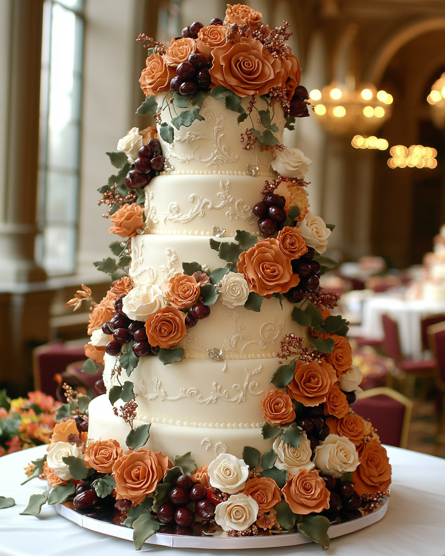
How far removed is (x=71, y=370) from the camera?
3887 mm

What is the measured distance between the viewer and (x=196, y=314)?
2014 mm

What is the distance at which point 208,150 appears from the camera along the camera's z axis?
219 centimetres

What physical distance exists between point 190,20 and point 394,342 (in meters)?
6.20

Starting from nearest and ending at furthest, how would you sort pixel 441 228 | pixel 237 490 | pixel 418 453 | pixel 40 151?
pixel 237 490 → pixel 418 453 → pixel 40 151 → pixel 441 228

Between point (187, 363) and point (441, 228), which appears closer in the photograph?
point (187, 363)

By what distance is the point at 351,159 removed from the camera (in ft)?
58.2

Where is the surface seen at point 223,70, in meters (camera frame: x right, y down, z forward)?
(0.00, -0.70, 2.09)

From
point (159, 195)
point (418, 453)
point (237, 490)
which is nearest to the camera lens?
point (237, 490)

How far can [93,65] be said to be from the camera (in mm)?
7781

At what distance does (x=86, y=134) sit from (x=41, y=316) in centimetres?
292

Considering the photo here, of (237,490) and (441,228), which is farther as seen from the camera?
(441,228)

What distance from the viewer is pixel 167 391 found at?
81.4 inches

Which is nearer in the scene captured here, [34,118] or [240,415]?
[240,415]

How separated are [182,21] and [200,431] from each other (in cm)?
907

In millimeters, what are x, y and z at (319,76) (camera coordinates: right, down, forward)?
(2483, -5174, 15914)

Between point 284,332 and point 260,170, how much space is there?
1.94 feet

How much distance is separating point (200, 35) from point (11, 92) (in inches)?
153

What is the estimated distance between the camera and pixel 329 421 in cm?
217

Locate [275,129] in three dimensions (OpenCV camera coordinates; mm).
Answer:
(187, -522, 2178)

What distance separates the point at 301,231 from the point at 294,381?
1.69 feet

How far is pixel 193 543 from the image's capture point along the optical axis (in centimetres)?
178

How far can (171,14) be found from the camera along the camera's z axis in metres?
9.59
